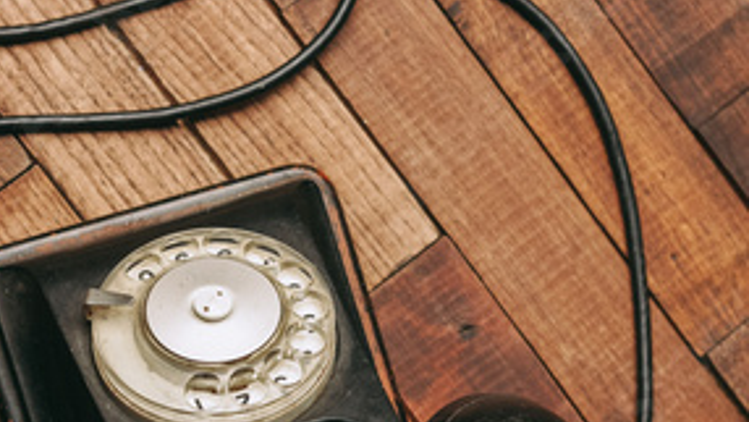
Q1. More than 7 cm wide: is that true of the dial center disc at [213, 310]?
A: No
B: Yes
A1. A

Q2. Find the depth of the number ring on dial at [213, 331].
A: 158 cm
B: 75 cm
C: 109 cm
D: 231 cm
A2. B

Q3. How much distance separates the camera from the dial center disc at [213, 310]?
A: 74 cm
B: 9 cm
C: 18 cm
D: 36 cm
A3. A

